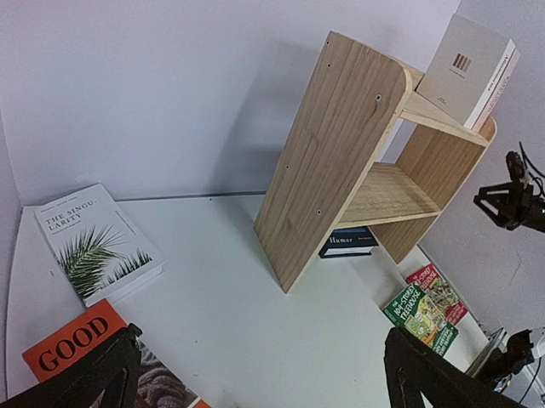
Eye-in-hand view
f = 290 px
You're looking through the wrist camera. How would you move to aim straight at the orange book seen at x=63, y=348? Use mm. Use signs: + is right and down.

-301, +251

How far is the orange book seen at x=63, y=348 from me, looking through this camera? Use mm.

320

